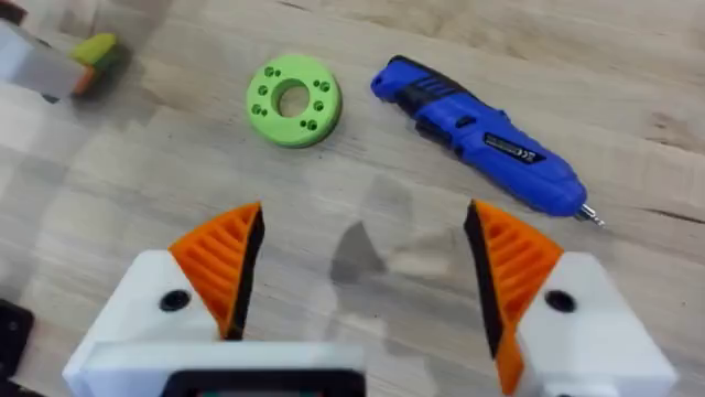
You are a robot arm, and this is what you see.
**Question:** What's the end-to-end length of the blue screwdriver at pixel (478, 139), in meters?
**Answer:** Lengthwise, the blue screwdriver at pixel (478, 139) comes in at around 0.232m.

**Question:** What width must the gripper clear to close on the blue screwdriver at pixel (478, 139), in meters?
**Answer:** The real-world width of the blue screwdriver at pixel (478, 139) is close to 0.049m.

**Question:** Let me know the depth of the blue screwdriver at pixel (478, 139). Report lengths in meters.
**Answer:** Seen from the camera, the blue screwdriver at pixel (478, 139) lies at a depth of 0.332m.

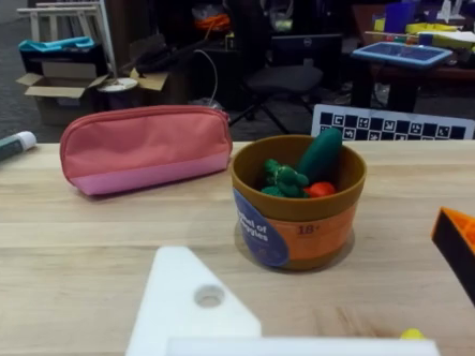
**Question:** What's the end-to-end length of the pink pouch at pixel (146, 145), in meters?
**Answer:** Lengthwise, the pink pouch at pixel (146, 145) comes in at around 0.233m.

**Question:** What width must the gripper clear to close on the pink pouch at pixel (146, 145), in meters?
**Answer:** The real-world width of the pink pouch at pixel (146, 145) is close to 0.109m.

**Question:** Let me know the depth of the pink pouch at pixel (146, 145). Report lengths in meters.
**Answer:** Seen from the camera, the pink pouch at pixel (146, 145) lies at a depth of 0.536m.

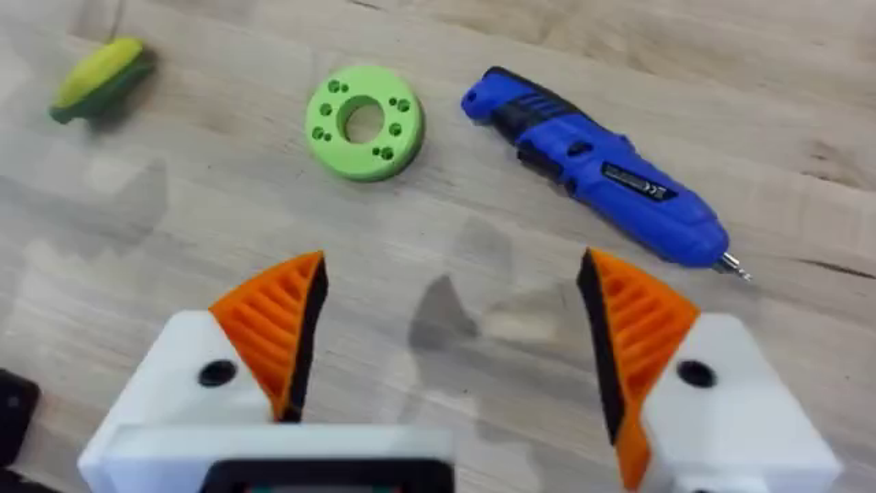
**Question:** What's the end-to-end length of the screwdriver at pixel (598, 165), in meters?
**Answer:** Lengthwise, the screwdriver at pixel (598, 165) comes in at around 0.228m.

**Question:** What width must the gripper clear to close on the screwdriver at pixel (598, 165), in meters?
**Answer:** The real-world width of the screwdriver at pixel (598, 165) is close to 0.049m.

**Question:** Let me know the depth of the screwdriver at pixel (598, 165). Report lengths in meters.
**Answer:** Seen from the camera, the screwdriver at pixel (598, 165) lies at a depth of 0.331m.

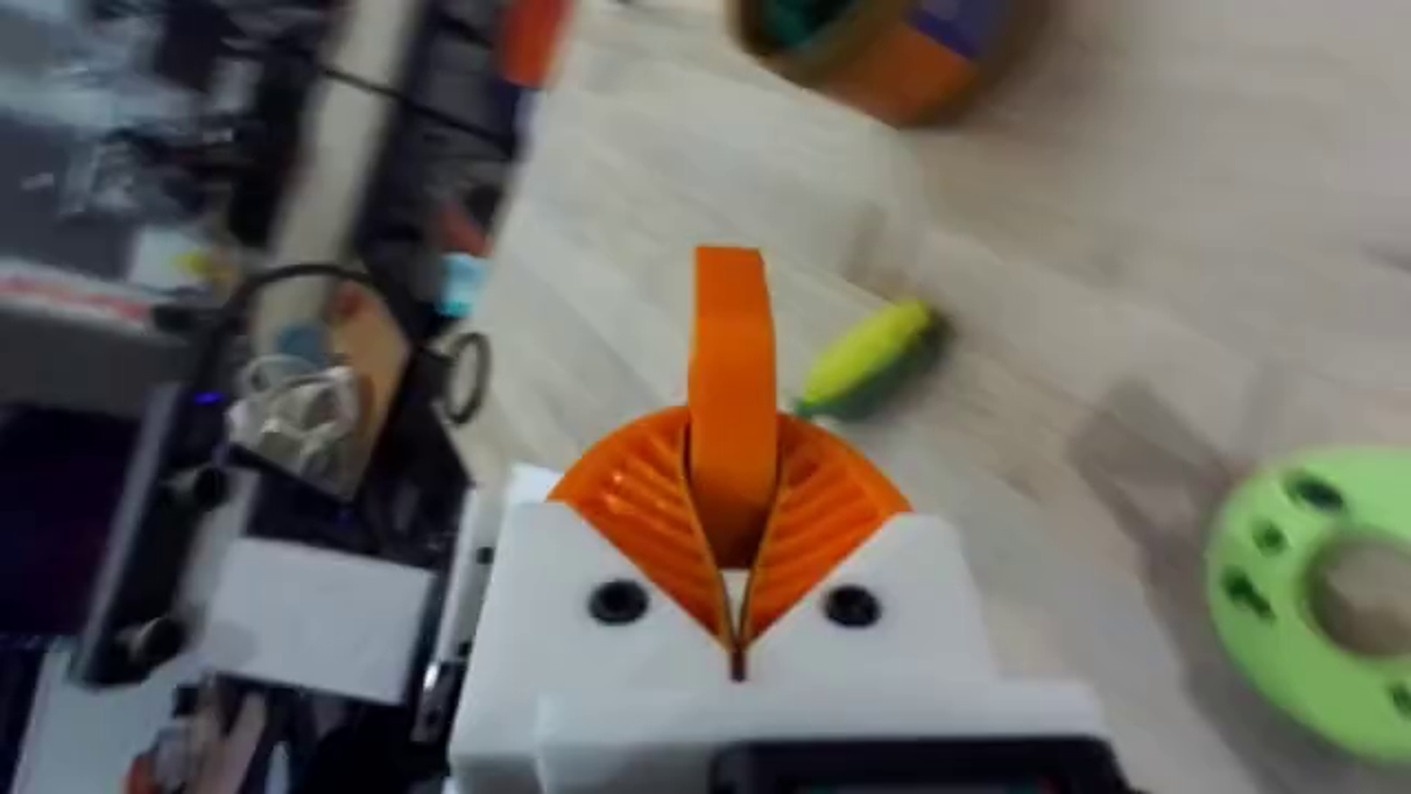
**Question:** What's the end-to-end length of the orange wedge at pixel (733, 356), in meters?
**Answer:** Lengthwise, the orange wedge at pixel (733, 356) comes in at around 0.069m.

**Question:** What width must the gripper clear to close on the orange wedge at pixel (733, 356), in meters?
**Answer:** The real-world width of the orange wedge at pixel (733, 356) is close to 0.017m.

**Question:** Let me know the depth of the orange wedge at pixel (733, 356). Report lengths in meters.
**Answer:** Seen from the camera, the orange wedge at pixel (733, 356) lies at a depth of 0.153m.

